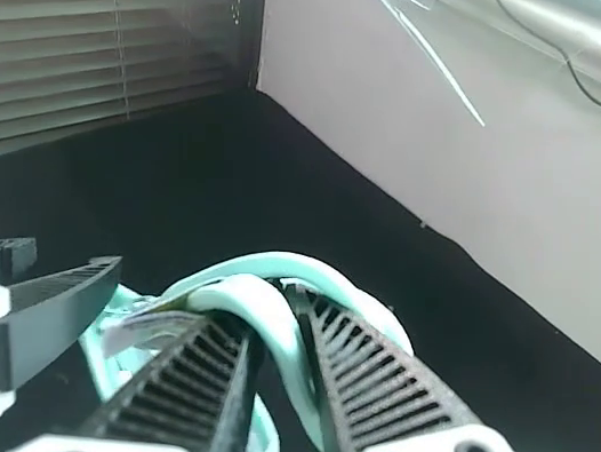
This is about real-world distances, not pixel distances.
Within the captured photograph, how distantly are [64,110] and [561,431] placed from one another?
63.5 cm

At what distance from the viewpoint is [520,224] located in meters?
0.486

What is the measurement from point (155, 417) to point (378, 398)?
0.125 feet

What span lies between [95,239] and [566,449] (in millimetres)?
472

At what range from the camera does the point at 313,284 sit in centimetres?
13.0

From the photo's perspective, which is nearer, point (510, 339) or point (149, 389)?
point (149, 389)

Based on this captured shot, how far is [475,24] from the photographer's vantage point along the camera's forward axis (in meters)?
0.437

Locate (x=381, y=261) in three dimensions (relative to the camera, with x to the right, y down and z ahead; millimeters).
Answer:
(88, 39, 557)

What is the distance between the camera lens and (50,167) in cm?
59.7

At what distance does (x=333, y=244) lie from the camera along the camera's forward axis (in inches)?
22.41

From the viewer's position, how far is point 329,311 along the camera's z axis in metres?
0.120

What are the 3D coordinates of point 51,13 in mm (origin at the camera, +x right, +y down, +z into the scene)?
(-271, -233, 576)

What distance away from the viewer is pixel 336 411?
0.290 ft

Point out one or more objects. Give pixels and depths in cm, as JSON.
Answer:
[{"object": "wall", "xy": [464, 205], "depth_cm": 53.4}]

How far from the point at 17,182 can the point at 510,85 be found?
1.671 ft

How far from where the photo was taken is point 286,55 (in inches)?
27.51

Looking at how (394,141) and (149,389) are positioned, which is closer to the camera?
(149,389)
